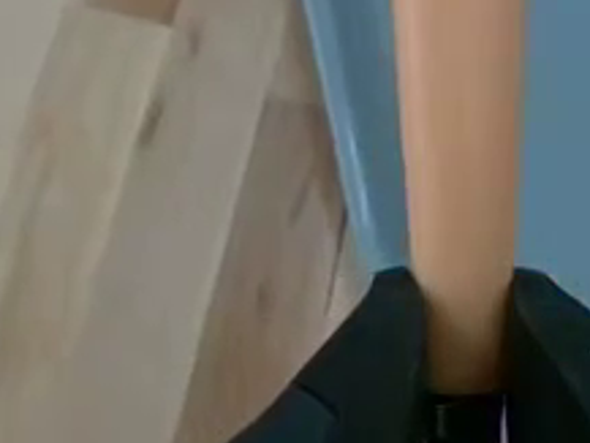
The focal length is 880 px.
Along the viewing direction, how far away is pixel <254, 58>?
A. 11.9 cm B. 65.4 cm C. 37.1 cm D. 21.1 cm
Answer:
C. 37.1 cm
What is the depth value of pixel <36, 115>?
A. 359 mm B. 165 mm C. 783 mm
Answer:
A. 359 mm
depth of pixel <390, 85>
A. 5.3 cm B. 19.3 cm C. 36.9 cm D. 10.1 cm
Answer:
C. 36.9 cm
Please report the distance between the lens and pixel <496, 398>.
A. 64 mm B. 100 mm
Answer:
B. 100 mm
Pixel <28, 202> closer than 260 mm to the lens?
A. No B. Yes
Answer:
A. No
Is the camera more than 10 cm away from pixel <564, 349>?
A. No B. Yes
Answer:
A. No
